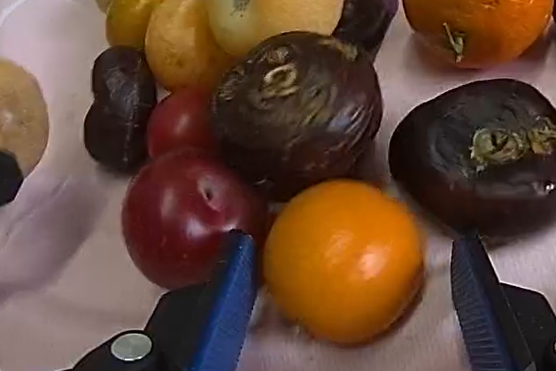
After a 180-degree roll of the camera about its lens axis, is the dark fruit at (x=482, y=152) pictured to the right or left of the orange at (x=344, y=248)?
Left.
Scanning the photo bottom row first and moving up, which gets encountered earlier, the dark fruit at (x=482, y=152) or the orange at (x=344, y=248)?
The orange.
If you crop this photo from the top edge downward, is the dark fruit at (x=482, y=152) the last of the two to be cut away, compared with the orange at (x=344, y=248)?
No.
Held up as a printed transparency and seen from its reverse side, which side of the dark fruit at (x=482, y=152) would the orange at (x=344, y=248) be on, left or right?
Right.
